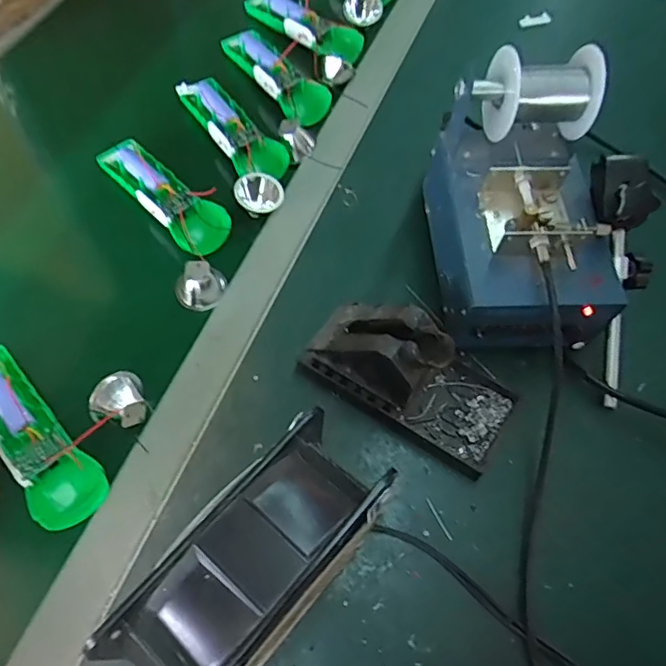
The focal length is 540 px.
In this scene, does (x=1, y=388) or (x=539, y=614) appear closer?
(x=539, y=614)

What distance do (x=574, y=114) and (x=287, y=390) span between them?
280 mm

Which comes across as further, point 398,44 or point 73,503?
point 398,44

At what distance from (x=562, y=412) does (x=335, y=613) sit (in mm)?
224

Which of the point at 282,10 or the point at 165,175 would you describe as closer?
the point at 165,175

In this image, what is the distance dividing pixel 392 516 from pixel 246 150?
0.34 meters

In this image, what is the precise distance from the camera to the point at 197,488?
0.38m

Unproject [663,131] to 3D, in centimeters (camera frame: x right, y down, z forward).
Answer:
(28.9, -17.6, 51.0)

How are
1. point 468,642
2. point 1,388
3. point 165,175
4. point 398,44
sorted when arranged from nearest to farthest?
point 468,642, point 1,388, point 165,175, point 398,44

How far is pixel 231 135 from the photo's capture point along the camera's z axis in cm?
51.3

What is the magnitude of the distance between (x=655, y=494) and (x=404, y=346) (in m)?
0.21

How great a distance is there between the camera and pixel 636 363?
1.941 feet

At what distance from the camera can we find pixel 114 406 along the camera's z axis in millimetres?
377

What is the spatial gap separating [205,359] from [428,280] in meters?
0.20

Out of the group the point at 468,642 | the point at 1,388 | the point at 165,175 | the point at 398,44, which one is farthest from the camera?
the point at 398,44

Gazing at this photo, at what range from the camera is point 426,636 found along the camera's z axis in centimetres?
33.6

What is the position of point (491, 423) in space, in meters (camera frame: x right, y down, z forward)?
(0.116, 0.067, 0.403)

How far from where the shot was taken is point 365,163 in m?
0.51

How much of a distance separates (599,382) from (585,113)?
18.8cm

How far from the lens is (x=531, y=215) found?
15.50 inches

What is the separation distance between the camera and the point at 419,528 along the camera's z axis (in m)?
0.37

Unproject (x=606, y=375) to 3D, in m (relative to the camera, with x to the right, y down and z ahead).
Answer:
(0.201, 0.032, 0.412)

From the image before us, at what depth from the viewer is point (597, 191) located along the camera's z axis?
40.0cm
